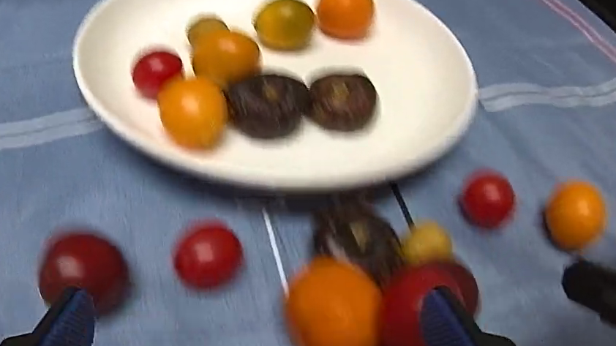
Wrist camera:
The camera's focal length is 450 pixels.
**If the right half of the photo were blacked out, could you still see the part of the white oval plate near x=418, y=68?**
no

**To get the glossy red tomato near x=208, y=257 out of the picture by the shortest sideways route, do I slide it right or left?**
left

